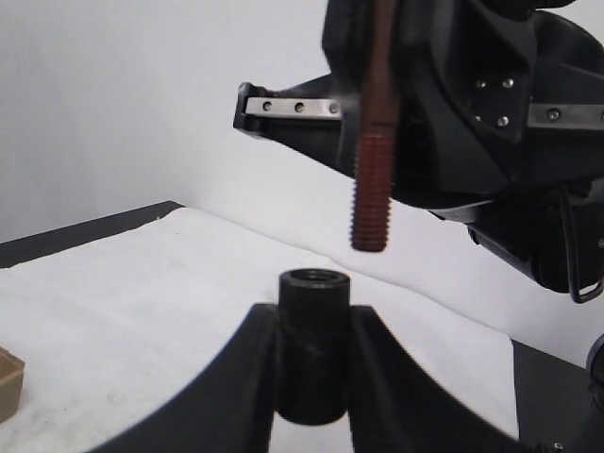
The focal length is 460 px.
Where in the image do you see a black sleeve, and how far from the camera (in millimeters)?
(313, 362), 104 millimeters

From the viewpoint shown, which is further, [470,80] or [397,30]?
[470,80]

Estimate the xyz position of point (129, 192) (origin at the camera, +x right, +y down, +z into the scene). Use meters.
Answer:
(-0.344, -0.028, 0.932)

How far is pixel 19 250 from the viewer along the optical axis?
0.598 meters

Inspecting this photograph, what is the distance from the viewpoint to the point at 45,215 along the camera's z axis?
1041mm

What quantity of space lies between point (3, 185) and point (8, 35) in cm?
33.5

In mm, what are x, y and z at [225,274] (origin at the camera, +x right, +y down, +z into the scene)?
(-113, 99, 677)

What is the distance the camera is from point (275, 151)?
30.68 inches

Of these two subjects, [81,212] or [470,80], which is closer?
[470,80]

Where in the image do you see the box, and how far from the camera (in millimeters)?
[8, 382], 344 millimeters

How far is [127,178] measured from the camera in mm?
924

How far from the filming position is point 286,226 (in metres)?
0.815

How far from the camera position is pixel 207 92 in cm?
79.5

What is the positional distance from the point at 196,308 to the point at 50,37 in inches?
25.58

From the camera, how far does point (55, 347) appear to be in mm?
447

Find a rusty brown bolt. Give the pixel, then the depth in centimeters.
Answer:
(373, 189), 10.8 centimeters

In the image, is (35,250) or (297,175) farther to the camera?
(297,175)

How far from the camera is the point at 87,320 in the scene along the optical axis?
500 mm

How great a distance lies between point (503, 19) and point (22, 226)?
1180 mm

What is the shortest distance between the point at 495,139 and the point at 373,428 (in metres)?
0.088
